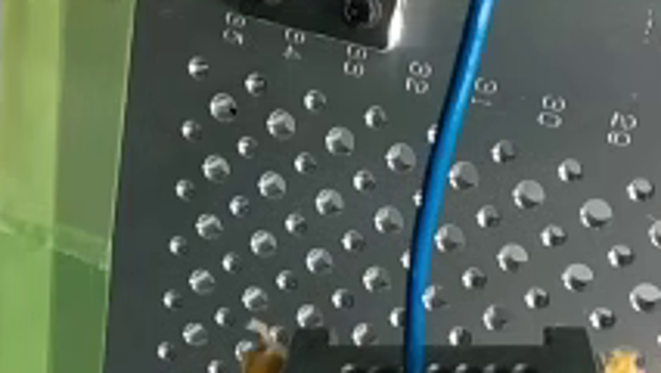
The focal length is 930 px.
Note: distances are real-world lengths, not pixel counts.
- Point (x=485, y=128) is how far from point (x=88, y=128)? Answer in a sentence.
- Point (x=485, y=128) lies at a distance from point (x=88, y=128) of about 13.5 centimetres.
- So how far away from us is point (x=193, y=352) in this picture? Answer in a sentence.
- The camera sees point (x=193, y=352) at a depth of 32.6 centimetres.
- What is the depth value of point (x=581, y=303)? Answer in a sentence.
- Relative to the camera, point (x=581, y=303) sits at a depth of 26.7 centimetres.
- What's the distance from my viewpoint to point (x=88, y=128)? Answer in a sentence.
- From the viewpoint of this photo, point (x=88, y=128) is 32.1 centimetres away.
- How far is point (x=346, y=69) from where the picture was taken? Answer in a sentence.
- Relative to the camera, point (x=346, y=69) sits at a depth of 28.1 centimetres.
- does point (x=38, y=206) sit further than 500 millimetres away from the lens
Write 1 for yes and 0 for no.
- 0
